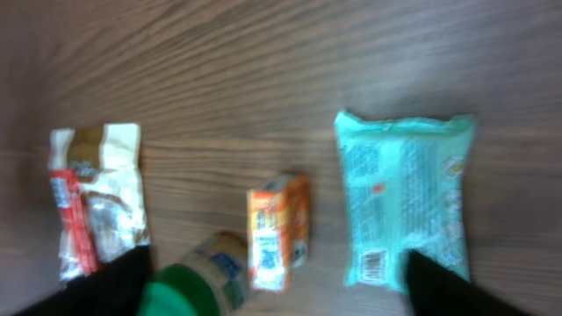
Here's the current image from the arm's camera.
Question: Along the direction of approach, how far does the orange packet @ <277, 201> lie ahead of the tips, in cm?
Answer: 8.2cm ahead.

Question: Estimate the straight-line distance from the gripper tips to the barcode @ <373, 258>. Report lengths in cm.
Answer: Distance is 12.0cm.

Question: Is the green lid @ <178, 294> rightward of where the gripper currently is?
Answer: nope

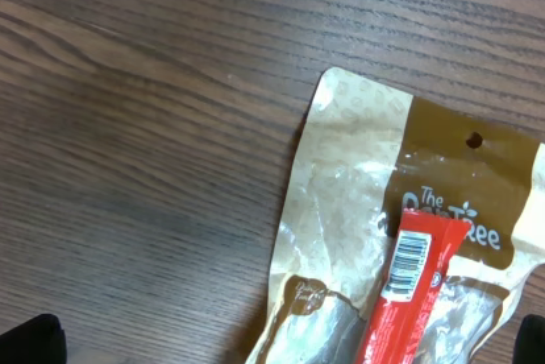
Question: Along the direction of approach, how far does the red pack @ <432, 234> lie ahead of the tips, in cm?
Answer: 8.7cm ahead.

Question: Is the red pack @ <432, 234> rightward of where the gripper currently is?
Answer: yep

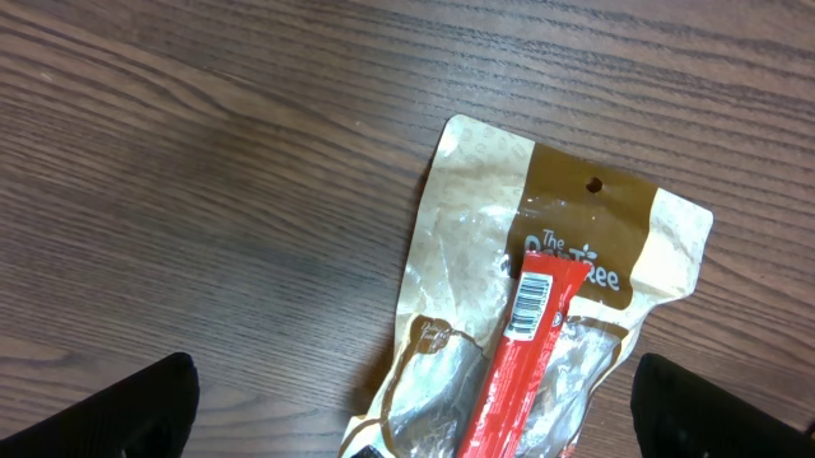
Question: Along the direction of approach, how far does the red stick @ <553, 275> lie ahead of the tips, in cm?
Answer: 9.1cm ahead.

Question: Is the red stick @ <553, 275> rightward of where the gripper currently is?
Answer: yep

